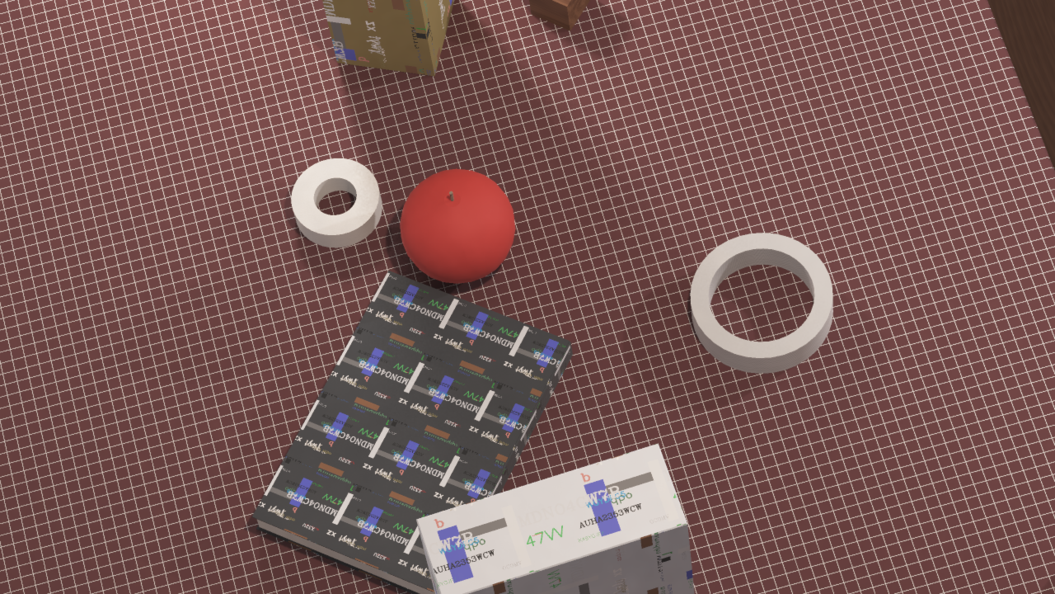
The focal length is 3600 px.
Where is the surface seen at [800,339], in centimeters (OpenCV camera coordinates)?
(19.4, 3.0, 255.5)

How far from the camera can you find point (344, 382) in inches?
101.23

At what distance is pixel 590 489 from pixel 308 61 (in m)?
0.559

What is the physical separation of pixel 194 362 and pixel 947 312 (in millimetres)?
545

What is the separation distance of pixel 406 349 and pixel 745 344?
0.797 feet

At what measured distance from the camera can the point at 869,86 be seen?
8.786 feet

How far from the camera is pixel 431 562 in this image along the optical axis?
2.291 m

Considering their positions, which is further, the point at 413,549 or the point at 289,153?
the point at 289,153

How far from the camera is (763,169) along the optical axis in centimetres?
265.1

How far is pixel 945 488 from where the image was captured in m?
2.517

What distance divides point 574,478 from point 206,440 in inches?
14.82

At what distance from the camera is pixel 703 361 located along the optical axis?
101.56 inches

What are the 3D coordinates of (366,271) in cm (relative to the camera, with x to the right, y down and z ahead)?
(-11.8, -1.8, 263.7)

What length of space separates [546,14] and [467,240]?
0.238 meters

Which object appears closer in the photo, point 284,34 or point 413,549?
point 413,549

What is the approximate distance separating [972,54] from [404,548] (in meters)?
0.578

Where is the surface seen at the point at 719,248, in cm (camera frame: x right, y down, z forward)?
(13.8, -3.5, 259.5)

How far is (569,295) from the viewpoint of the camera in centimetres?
261.4

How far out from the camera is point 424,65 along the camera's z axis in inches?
106.34

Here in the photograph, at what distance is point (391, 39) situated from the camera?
105.41 inches
